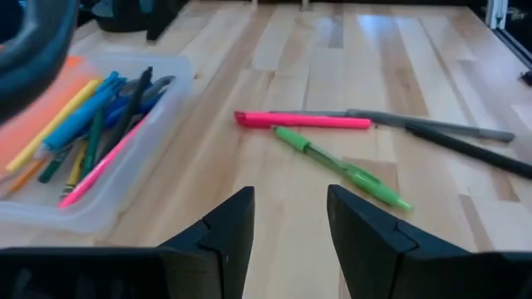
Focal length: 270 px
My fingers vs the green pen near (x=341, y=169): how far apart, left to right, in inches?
right 2.0

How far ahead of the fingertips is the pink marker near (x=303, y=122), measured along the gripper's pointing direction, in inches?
6.7

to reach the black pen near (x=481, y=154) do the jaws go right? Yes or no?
Yes

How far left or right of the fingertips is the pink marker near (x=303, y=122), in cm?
right 2.6

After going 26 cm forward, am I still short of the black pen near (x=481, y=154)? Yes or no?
No

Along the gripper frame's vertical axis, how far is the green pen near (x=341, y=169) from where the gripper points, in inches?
down 1.4

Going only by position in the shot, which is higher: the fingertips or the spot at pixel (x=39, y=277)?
The fingertips

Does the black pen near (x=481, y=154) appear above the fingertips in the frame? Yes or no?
Yes

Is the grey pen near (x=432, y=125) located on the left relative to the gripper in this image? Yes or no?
No

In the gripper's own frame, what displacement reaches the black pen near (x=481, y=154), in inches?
right 7.0, down 1.0, forward 4.9

